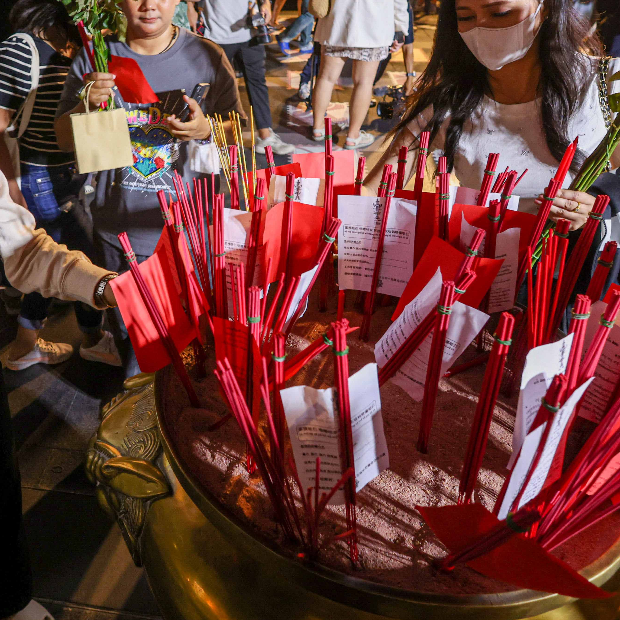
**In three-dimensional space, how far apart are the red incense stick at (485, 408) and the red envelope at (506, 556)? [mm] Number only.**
206

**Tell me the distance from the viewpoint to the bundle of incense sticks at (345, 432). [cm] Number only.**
98.3

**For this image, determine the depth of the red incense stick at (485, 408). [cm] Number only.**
108.2

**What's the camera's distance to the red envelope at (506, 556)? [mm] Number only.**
952

